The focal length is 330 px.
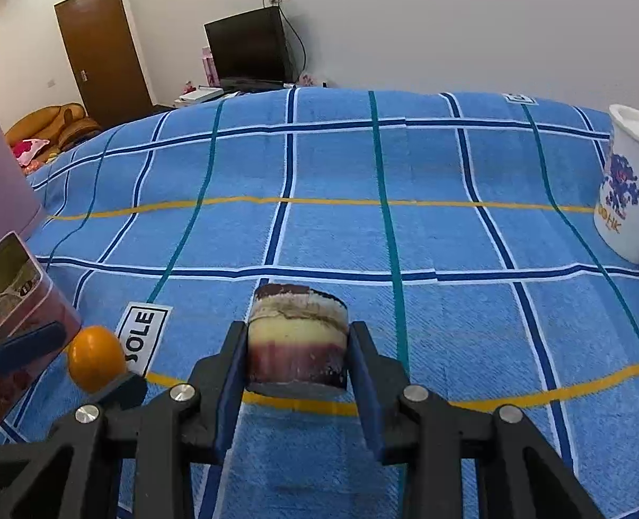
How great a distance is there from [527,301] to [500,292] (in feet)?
0.058

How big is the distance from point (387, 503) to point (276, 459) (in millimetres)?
50

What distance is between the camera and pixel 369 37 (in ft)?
3.849

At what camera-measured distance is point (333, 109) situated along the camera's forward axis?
0.273 meters

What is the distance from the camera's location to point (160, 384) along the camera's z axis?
0.146m

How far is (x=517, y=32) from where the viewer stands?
2.422ft

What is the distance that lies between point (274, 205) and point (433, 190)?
128 millimetres

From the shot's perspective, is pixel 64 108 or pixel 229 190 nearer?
pixel 229 190

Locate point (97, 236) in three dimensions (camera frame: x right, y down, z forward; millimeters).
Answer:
(-212, -20, 260)

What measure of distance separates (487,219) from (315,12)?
157.3 cm

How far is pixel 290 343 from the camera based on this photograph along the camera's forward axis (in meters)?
0.098

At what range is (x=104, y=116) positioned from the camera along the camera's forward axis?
3.171 meters

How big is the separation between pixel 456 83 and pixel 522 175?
1070 mm

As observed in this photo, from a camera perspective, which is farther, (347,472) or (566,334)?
(566,334)

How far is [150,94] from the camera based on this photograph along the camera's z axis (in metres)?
3.496

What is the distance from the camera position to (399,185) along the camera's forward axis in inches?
9.98

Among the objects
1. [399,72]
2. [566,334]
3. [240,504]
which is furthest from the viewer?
[399,72]

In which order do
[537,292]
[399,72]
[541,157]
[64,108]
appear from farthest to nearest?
[64,108]
[399,72]
[541,157]
[537,292]

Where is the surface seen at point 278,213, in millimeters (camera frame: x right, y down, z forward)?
(-31, -34, 241)

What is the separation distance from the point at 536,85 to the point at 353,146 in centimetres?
102.9

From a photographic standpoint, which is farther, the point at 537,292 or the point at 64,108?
the point at 64,108

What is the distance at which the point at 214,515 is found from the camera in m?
0.097

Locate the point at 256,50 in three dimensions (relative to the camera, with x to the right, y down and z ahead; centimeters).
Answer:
(-33.6, -116.8, 152.4)
